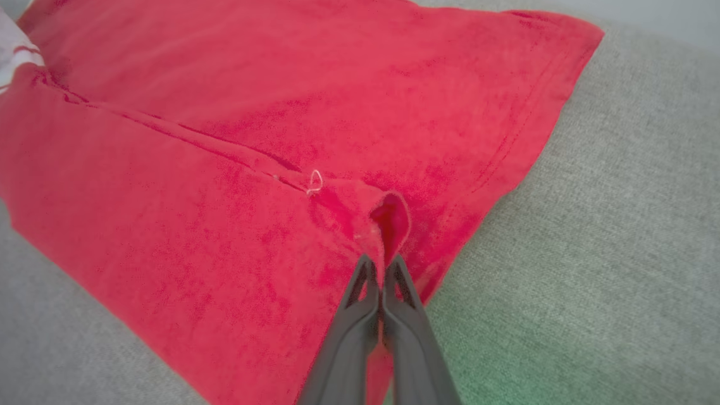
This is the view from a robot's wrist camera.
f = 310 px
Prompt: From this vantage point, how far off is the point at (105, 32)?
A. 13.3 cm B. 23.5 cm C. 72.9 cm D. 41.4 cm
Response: B

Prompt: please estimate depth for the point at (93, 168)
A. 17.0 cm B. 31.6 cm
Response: A

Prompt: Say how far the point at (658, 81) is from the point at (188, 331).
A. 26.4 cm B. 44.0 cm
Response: A

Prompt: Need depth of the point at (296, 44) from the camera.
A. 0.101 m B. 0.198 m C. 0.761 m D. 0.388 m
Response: B

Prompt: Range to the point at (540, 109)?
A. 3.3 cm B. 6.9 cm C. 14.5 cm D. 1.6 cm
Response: C

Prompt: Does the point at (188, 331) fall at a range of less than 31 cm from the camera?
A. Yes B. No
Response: A

